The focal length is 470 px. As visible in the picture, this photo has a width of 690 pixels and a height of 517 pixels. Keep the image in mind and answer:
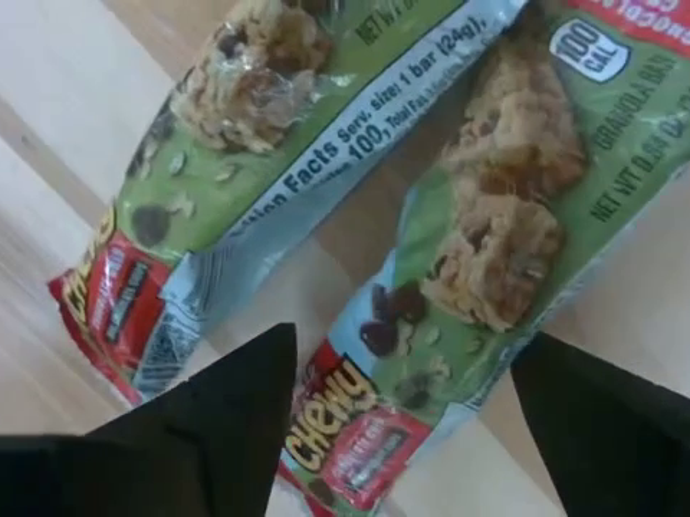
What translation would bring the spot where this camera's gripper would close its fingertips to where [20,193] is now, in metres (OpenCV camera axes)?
(-0.094, -0.035, 0.008)

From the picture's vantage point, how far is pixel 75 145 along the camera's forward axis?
4.29 inches

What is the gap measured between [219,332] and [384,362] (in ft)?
0.163

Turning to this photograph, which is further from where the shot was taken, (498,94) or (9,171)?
(9,171)

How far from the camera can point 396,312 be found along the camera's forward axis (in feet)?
0.283

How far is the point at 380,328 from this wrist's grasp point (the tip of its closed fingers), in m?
0.023

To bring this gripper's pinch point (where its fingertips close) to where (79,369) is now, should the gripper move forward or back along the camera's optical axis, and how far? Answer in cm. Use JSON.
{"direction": "forward", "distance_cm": 2.7}

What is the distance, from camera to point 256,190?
0.081 meters

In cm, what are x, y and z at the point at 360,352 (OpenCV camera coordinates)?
(0.3, 1.8, 9.1)

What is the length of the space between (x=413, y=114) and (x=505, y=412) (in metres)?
0.077

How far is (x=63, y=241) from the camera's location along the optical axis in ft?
0.392

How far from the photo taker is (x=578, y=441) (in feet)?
0.254

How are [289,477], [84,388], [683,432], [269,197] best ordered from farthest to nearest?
[84,388] → [289,477] → [269,197] → [683,432]

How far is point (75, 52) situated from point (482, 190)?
0.090 metres

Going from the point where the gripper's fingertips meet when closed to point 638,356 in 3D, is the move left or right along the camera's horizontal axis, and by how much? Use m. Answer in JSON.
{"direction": "right", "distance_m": 0.051}

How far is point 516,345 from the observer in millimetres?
83

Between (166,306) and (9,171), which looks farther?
(9,171)

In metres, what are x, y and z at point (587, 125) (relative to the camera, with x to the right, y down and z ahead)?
(0.038, -0.021, 0.071)

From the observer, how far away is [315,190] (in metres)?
0.085

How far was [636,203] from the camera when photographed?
0.070 m

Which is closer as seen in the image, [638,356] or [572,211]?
[572,211]

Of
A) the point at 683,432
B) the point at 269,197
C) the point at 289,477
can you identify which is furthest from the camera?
the point at 289,477

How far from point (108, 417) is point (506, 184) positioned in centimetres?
13.1

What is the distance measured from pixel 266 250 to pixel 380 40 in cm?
4.4

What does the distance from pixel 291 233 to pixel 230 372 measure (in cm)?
3.0

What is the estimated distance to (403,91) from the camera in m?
0.075

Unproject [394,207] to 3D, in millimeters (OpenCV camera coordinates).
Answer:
(11, -11, 98)
